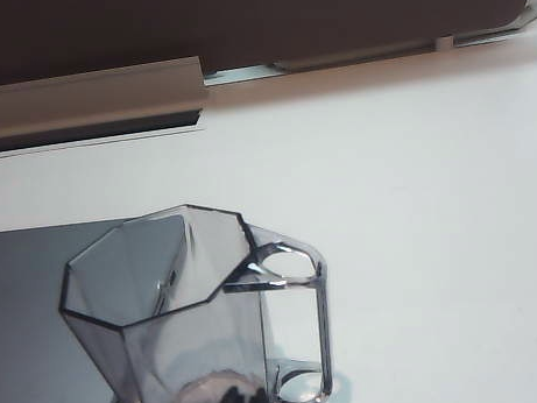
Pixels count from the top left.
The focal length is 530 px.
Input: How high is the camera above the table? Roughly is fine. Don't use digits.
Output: Two hundred twenty-five millimetres.
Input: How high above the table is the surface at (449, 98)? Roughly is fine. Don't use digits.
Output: Zero millimetres.
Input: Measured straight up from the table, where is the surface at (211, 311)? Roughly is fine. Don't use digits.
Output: Ninety-five millimetres.
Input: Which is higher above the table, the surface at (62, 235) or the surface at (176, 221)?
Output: The surface at (176, 221).
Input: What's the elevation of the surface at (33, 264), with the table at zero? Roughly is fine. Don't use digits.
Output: Twenty-one millimetres.
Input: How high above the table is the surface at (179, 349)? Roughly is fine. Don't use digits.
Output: Eighty-three millimetres.
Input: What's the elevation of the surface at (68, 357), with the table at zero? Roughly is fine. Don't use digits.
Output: Twenty millimetres.
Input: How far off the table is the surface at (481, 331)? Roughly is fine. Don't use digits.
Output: Zero millimetres.
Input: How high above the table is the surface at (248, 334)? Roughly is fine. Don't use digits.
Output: Seventy-one millimetres.
